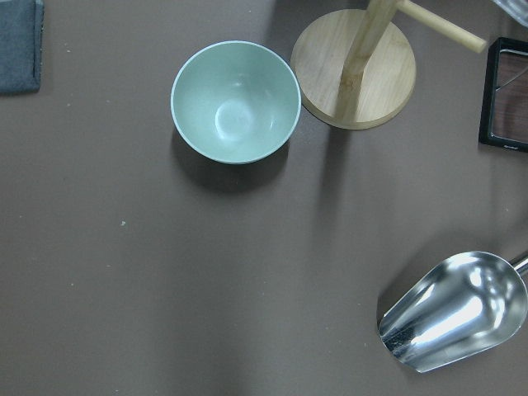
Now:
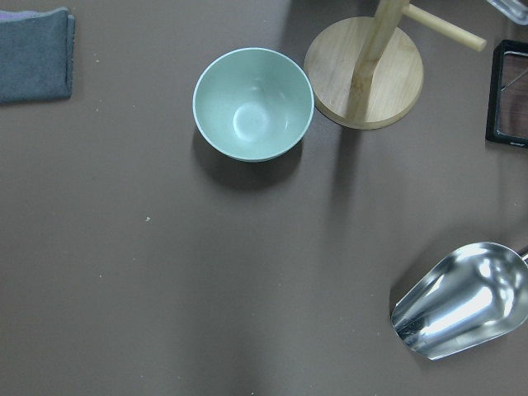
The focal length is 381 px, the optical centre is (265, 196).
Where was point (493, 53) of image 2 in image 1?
[488, 50]
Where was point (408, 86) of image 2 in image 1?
[400, 84]
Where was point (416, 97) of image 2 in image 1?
[408, 96]
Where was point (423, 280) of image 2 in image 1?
[413, 289]
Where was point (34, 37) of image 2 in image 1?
out of view
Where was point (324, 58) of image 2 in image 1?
[312, 53]
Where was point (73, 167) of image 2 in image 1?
[42, 167]
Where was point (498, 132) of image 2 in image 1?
[492, 134]
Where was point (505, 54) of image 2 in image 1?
[500, 52]
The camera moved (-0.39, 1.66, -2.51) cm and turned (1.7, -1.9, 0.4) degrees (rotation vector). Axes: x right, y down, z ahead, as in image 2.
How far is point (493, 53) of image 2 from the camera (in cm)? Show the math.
In image 1: (488, 50)
Lens distortion: small
With the camera's turn undone = (488, 50) rotated by (-1.7, 1.9, -0.4) degrees = (502, 58)
Disparity in x = 502 - 493 = 9 px, too small to triangulate
Estimated depth ≈ 48.9 cm
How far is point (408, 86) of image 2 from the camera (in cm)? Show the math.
In image 1: (400, 84)
Lens distortion: small
With the camera's turn undone = (400, 84) rotated by (-1.7, 1.9, -0.4) degrees = (412, 94)
Disparity in y = 94 - 86 = 8 px, too small to triangulate
Estimated depth ≈ 47.1 cm
